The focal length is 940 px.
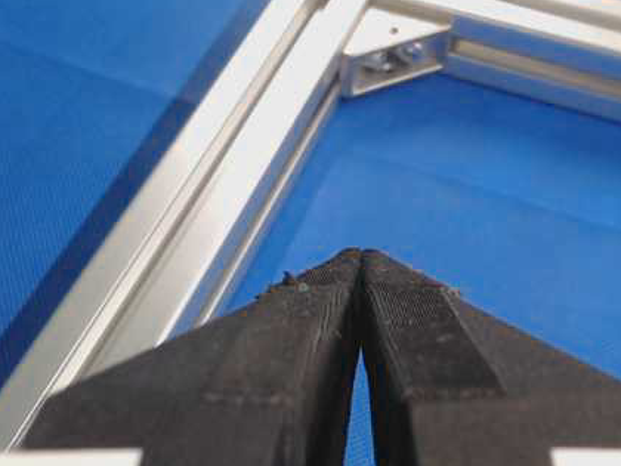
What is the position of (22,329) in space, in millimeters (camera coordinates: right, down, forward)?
(-79, 26, 261)

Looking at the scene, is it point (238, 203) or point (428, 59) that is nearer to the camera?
point (238, 203)

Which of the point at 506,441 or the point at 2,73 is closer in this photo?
the point at 506,441

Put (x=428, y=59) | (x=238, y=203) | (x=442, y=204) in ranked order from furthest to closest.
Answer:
(x=428, y=59) → (x=442, y=204) → (x=238, y=203)

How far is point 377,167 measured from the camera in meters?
0.30

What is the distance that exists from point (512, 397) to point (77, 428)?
3.6cm

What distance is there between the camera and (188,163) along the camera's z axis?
26.9cm

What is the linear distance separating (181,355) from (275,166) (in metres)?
0.19

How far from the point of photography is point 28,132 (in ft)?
1.02

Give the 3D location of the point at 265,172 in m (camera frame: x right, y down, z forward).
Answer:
(-0.013, -0.017, 0.267)

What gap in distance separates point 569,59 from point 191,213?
139 millimetres

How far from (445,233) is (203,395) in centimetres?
21.2

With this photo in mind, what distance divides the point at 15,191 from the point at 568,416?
0.25 meters

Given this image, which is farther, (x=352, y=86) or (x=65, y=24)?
(x=65, y=24)

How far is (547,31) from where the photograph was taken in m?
0.31

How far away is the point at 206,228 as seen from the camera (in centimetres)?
25.3

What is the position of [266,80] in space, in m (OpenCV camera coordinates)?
(-0.014, -0.049, 0.302)

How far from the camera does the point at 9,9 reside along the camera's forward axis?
1.150 feet

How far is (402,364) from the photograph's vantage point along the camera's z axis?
8.9cm

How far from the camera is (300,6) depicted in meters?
0.32

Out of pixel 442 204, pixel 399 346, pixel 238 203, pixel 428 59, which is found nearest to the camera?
pixel 399 346

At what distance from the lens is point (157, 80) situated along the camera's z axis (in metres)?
0.33

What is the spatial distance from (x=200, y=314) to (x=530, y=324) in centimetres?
9.2
